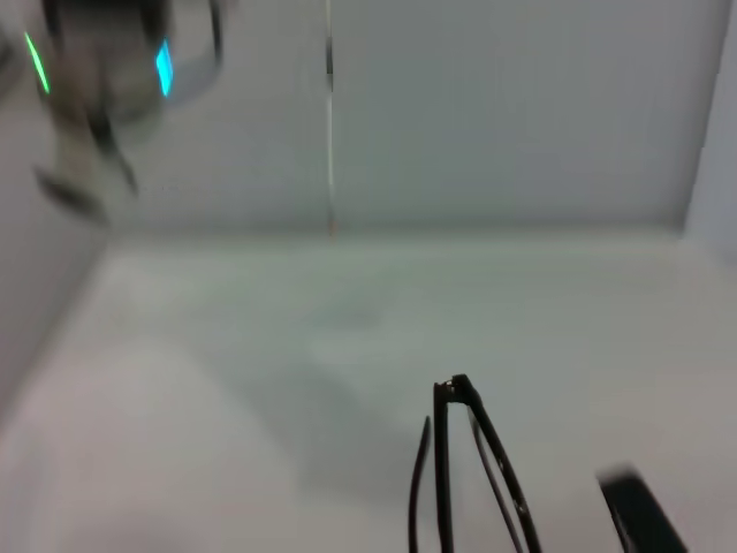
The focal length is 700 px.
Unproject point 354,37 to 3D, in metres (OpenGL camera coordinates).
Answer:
(-0.019, 0.210, -0.611)

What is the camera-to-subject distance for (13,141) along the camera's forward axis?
1.815ft

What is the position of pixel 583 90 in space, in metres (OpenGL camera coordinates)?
(0.194, 0.176, -0.659)

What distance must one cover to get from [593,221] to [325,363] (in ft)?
1.278

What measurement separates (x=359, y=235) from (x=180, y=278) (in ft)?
0.568

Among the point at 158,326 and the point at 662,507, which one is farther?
the point at 158,326

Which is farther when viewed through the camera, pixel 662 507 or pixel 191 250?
pixel 191 250

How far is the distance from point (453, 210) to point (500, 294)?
0.546ft

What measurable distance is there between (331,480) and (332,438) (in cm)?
3.3

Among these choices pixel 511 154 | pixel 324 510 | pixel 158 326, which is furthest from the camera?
pixel 511 154

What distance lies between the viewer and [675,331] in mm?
516

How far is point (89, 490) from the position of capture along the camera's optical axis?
358 millimetres

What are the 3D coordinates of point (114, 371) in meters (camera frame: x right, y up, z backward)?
(-0.168, -0.060, -0.450)

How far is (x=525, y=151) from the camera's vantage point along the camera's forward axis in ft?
2.235

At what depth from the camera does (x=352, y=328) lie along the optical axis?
1.643 feet

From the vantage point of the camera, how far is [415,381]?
0.443 m

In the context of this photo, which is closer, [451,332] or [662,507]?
[662,507]

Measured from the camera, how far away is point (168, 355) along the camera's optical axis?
467mm

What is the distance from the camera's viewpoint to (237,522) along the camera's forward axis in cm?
33.8

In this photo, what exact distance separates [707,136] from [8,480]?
2.128 feet

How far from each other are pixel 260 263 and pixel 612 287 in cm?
29.4

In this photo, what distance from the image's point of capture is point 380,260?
0.610 meters

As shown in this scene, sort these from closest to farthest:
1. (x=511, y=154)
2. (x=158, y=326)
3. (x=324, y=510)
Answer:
(x=324, y=510) → (x=158, y=326) → (x=511, y=154)
